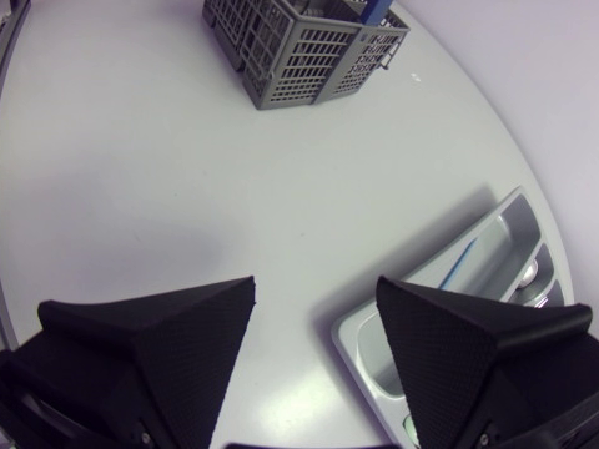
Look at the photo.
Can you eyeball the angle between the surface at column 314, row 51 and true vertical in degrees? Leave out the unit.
6
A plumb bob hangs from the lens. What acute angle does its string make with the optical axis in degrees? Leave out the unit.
28
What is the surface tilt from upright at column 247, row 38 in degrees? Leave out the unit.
0
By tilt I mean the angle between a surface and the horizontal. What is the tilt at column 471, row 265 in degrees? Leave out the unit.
1
